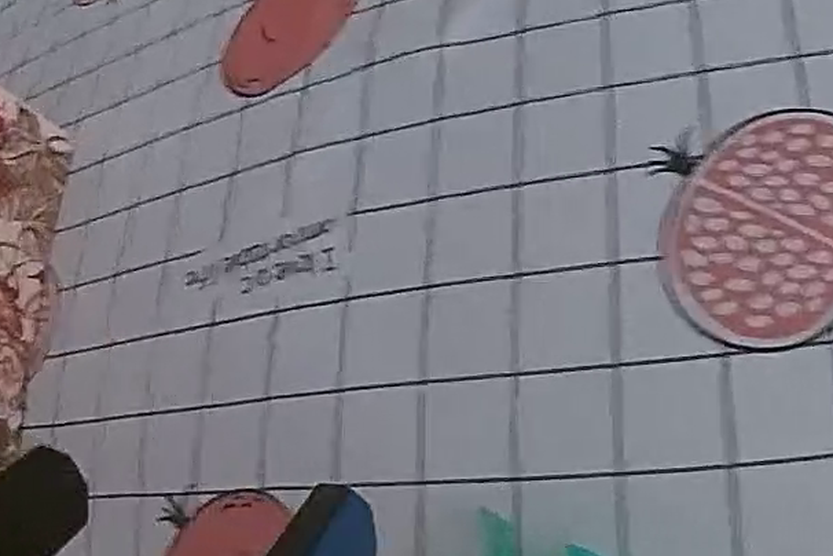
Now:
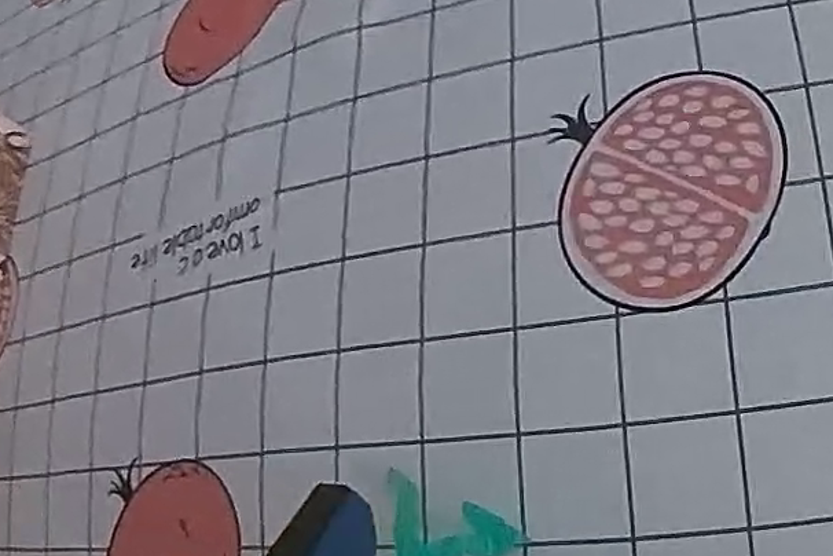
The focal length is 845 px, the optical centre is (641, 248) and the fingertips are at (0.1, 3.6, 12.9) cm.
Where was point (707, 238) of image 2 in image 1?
[815, 279]
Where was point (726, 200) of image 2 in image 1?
out of view
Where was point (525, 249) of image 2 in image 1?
[626, 284]
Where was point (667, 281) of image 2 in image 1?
[774, 321]
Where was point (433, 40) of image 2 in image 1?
[521, 63]
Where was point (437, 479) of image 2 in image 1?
[534, 519]
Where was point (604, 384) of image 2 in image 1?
[709, 424]
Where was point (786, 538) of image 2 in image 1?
out of view
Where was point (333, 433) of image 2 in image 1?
[417, 467]
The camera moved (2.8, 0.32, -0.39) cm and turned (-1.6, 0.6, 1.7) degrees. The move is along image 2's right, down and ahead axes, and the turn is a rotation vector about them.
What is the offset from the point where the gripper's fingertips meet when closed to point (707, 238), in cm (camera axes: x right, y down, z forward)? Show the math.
Same point in image 1: (815, 279)
Lens distortion: small
Without the rotation = (815, 279) rotated by (1.6, -0.6, -1.7) degrees = (806, 250)
Parallax in x = 806 - 707 = 99 px
Pixels from centre = 806 - 641 = 165 px
Depth = (focal length · move right - pixels from centre · move ahead) / parallax = (845 · 2.8 - 165 · (-0.39)) / 99 = (2366 - (-64.35)) / 99 = 2430.35 / 99 = 24.5 cm
Right of the camera = (x - centre x) · depth / focal length = (707 - 641) · 24.5 / 845 = 1.9 cm
Down from the camera = (y - centre y) · depth / focal length = (238 - 248) · 24.5 / 845 = -0.3 cm
From the fingertips = (right, down, depth) - fingertips = (1.9, -0.3, 24.5) - (0.1, 3.6, 12.9) = (1.8, -3.9, 11.6) cm
If I closed now, would that point be between the fingertips? no
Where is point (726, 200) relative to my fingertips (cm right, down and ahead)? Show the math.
Same point in image 1: out of view, so can't triangulate
Estimated depth ≈ 24.0 cm
Right of the camera = (x - centre x) · depth / focal length = (726 - 641) · 24.0 / 845 = 2.4 cm
Down from the camera = (y - centre y) · depth / focal length = (200 - 248) · 24.0 / 845 = -1.4 cm
From the fingertips = (right, down, depth) - fingertips = (2.4, -1.4, 24.0) - (0.1, 3.6, 12.9) = (2.3, -5.0, 11.1) cm
If I closed now, would that point be between the fingertips? no
